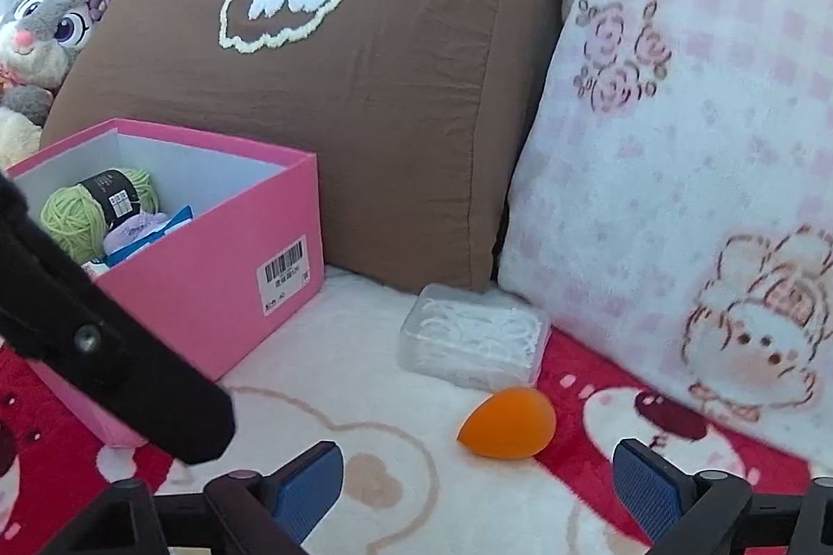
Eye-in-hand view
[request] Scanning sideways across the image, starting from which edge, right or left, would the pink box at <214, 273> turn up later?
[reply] right
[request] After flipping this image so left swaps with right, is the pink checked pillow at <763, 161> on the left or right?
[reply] left
